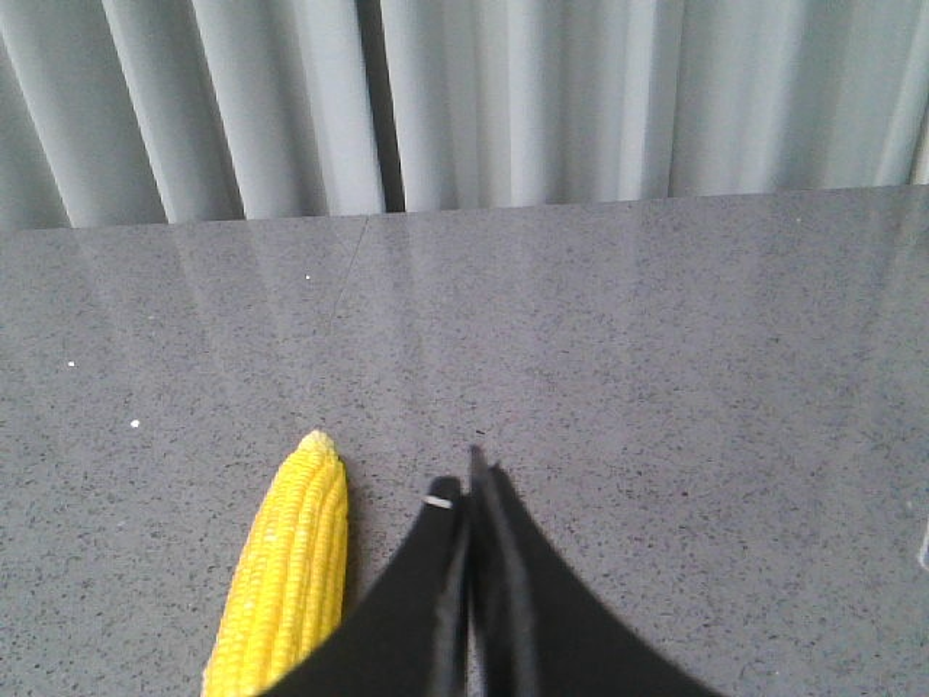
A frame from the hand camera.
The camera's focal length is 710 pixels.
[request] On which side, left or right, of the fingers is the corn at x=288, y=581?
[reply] left
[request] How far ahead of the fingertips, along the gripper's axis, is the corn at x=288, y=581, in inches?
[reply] 6.0 inches
